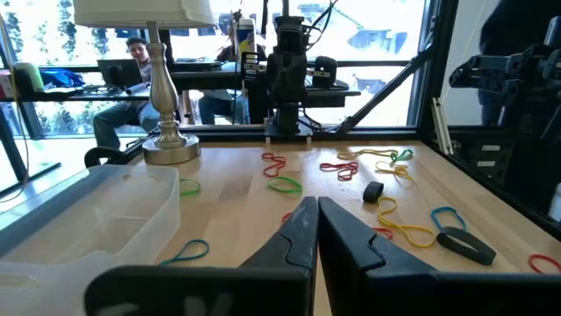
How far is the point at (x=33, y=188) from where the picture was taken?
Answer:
97.5 inches.
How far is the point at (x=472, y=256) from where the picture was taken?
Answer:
13.0 inches.
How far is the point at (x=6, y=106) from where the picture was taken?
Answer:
98.0 inches.
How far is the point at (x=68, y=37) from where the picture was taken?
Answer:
110.6 inches.
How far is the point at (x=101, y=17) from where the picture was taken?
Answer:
20.0 inches.
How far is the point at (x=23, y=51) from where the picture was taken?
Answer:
112.1 inches.
